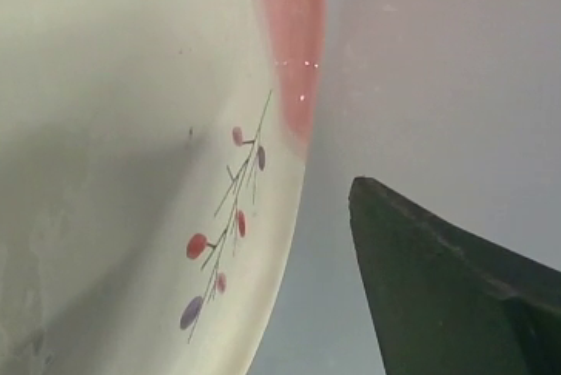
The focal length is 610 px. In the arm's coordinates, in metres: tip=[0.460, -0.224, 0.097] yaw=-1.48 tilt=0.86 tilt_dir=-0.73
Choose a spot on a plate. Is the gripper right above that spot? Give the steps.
Plate: pixel (119, 25)
Where the gripper would land: (194, 187)
Offset right in the picture ~ -0.028 m
Offset up in the picture ~ 0.046 m
Picture right, in the arm's axes = (cos(yaw), sin(yaw)) = (cos(-1.48), sin(-1.48)) = (0.091, -0.996)
Picture up, in the arm's axes = (-sin(yaw), cos(yaw)) = (0.996, 0.091)
Move = offset right * picture right + offset up * picture up = -0.028 * (0.091, -0.996) + 0.046 * (0.996, 0.091) = (0.043, 0.032) m
Target = tip + move = (0.460, -0.224) + (0.043, 0.032) = (0.503, -0.192) m
Length of the move = sqrt(0.043**2 + 0.032**2) = 0.054 m
Lined up (within 0.02 m)? 0.054 >= 0.02, so no
